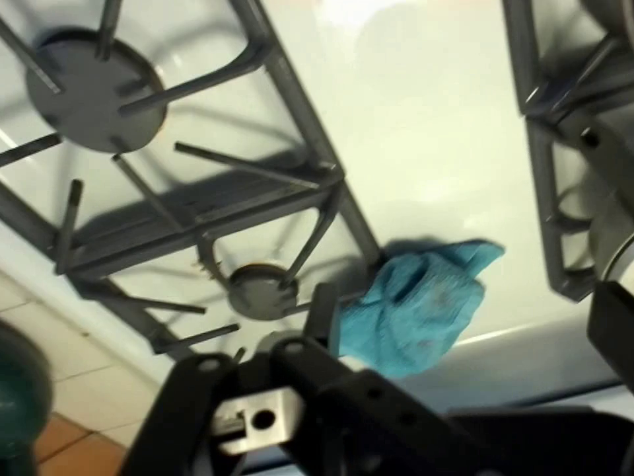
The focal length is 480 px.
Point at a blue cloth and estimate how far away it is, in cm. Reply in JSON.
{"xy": [402, 326], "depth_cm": 42.1}
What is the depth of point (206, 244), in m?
0.40
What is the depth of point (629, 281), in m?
0.36
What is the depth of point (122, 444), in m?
0.64
